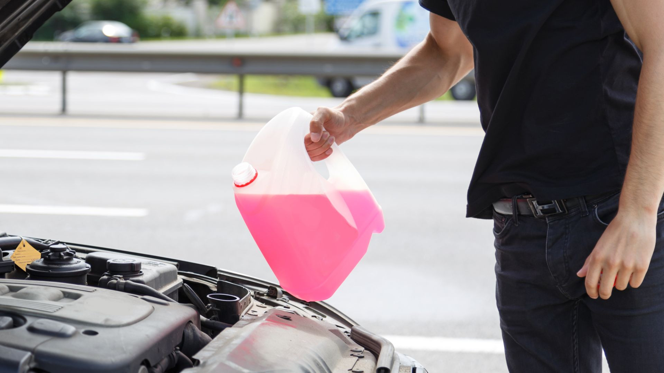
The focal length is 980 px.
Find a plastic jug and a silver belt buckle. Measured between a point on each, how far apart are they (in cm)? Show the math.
Plastic jug: pixel (304, 208), depth ≈ 164.7 cm
Silver belt buckle: pixel (546, 208), depth ≈ 154.7 cm
Gap in the image plane ≈ 38.4 cm
Depth gap = 164.7 − 154.7 = 10.0 cm
Total distance = √(gap in the image plane² + depth gap²) = √(38.4² + 10.0²) = 39.7 cm
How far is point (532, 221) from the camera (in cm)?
157.9
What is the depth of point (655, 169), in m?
1.41
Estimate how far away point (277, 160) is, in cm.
165.8
